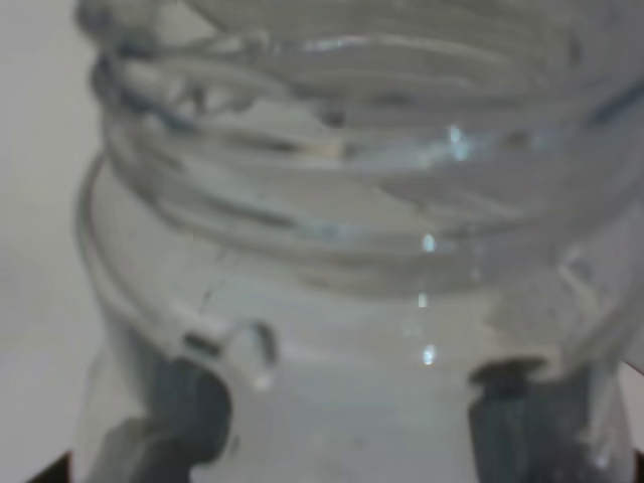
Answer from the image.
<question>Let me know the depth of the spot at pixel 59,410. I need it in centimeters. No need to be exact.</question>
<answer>The camera is 28 centimeters from the spot at pixel 59,410.</answer>
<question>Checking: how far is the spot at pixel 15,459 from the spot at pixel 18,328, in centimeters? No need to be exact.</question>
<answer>Roughly 6 centimeters in a straight line.</answer>
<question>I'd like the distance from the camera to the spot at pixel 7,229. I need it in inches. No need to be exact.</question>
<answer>13 inches.</answer>
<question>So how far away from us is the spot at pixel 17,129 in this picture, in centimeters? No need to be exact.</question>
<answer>It's 38 centimeters away.</answer>
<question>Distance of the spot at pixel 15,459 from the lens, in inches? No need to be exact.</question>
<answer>10 inches from the camera.</answer>
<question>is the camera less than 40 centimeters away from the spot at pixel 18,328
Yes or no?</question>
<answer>Yes</answer>
